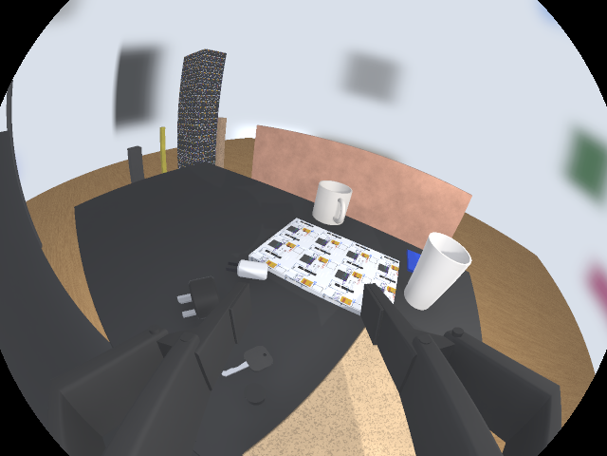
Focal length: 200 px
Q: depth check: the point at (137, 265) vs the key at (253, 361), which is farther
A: the point at (137, 265)
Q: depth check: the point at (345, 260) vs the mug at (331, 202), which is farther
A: the mug at (331, 202)
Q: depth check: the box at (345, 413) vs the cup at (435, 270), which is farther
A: the cup
